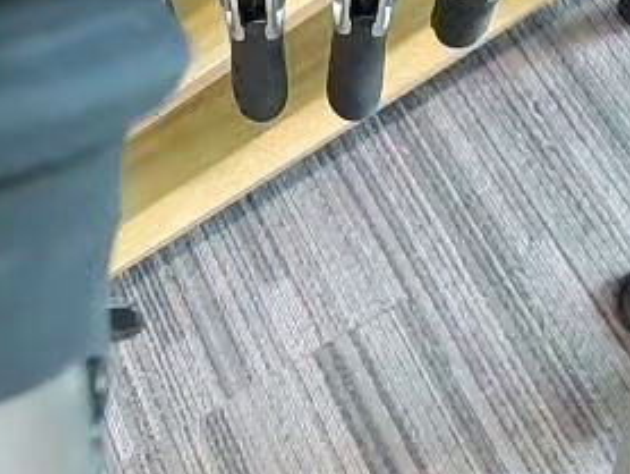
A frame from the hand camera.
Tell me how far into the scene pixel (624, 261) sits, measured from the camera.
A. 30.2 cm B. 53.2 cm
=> B
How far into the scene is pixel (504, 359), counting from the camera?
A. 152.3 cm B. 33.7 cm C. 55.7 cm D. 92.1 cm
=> C
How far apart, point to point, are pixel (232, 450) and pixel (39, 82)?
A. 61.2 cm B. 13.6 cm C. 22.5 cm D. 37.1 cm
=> A
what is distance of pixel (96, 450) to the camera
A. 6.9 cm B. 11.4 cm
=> A
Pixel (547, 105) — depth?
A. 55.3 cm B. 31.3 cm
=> A
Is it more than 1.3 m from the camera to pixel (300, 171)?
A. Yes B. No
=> B
